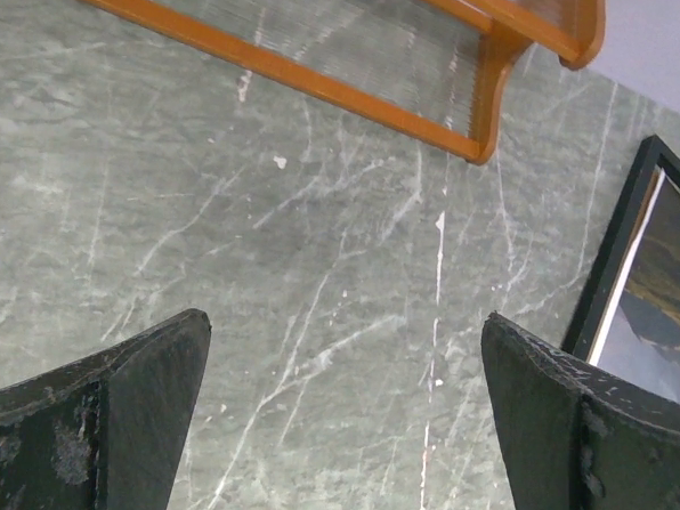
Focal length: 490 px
> Please determine how far apart the spot at (264, 193) and the spot at (110, 507) are. Answer in inches.
14.6
> What distance separates the spot at (520, 466) from the camera? Answer in inches.
4.5
> From the spot at (154, 339), how far is the spot at (18, 95)? Answer in inches.
14.6
> Does the camera see the spot at (154, 339) at a greater distance than the spot at (54, 181)? (Y/N)
N
> Is the spot at (18, 95) farther from the camera than the spot at (664, 227)? (Y/N)
N
> How far off is the spot at (264, 193) from whoever took this picture? Answer in inches.
17.7
> Depth to the spot at (110, 507), please. Answer in inches.
3.7
> Next, the distance between the spot at (54, 181) and the spot at (664, 227). Answer in inches.
28.2
